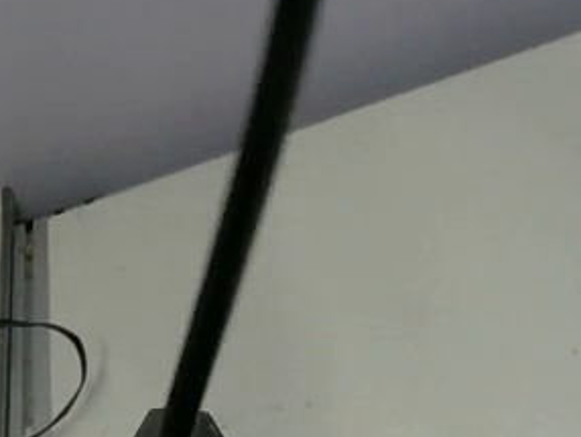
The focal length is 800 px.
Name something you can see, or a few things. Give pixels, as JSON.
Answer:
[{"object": "cable", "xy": [226, 275]}]

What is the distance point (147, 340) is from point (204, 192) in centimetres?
15.0

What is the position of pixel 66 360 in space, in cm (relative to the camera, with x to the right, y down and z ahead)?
(-15.9, 10.1, 54.8)

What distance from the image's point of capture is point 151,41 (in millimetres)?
643

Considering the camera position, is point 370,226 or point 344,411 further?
point 370,226

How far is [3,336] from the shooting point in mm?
571

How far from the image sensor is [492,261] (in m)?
0.53

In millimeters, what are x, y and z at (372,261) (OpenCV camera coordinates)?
(54, 30, 553)

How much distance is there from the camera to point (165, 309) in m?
0.56

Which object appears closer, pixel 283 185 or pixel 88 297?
pixel 88 297

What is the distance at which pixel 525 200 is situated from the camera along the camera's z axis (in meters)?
0.56

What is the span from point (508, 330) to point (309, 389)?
0.12 meters

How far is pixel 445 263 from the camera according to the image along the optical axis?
537 mm

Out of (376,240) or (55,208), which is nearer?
(376,240)

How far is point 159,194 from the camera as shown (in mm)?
660

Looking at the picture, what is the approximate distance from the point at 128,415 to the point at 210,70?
30.3cm

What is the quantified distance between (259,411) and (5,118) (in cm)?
34.9

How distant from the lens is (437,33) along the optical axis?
69.9 cm
